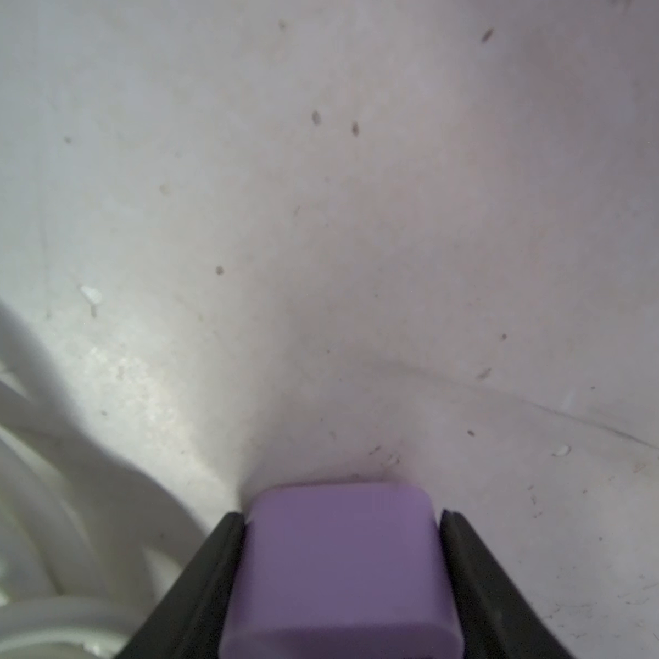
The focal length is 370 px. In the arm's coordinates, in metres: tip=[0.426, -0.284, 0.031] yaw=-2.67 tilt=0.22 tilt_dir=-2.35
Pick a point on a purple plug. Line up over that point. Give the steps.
Purple plug: pixel (341, 576)
Spot straight below the gripper: (347, 533)
Error right in the image ~ -0.004 m
Error up in the image ~ 0.009 m, ignoring height (the point only appears below the landing spot because of the viewpoint)
Image right, in the arm's axes = (cos(yaw), sin(yaw)) = (cos(-2.67), sin(-2.67)) = (-0.891, -0.454)
Image up, in the arm's axes = (-sin(yaw), cos(yaw)) = (0.454, -0.891)
Move = error right * image right + error up * image up = -0.004 * (-0.891, -0.454) + 0.009 * (0.454, -0.891) = (0.008, -0.006) m
Goal = tip + move = (0.426, -0.284) + (0.008, -0.006) = (0.434, -0.290) m
Distance to move = sqrt(0.008**2 + (-0.006)**2) = 0.010 m
Lined up before the move (within 0.02 m)? 0.010 < 0.02, so yes
